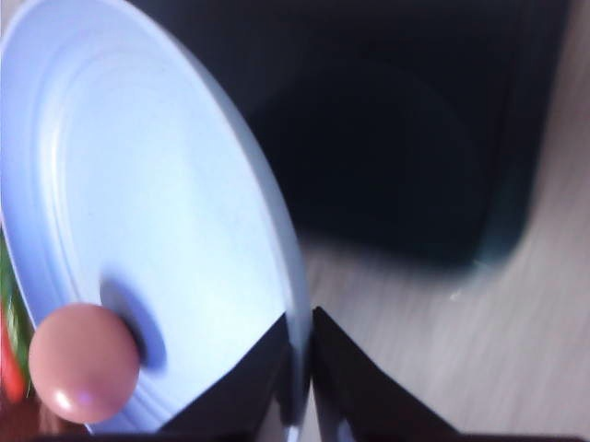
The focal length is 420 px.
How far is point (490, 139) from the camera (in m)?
0.150
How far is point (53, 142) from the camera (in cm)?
19.0
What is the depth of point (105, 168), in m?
0.174
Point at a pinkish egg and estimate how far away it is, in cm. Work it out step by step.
Location: (83, 352)
Opposite edges: (84, 304), (84, 422)
Size in the image = 422 - 304 = 118 px
Physical size ~ 4.8 cm
Distance = focal length * physical size / size in the image = 420 * 4.8 / 118 = 17.1 cm
